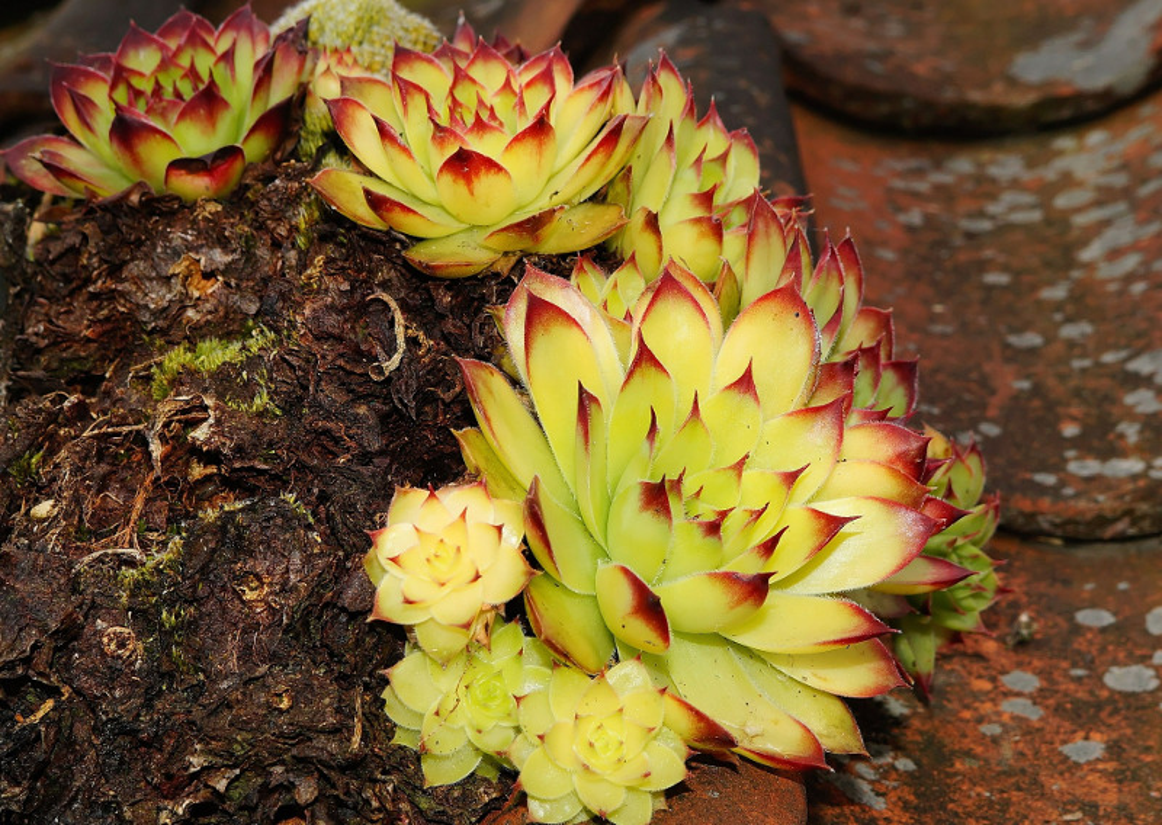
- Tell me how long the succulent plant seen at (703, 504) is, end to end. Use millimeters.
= 101
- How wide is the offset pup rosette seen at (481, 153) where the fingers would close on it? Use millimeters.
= 62
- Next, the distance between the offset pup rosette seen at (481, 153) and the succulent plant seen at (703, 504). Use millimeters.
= 77
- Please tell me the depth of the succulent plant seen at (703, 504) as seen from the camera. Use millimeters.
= 266
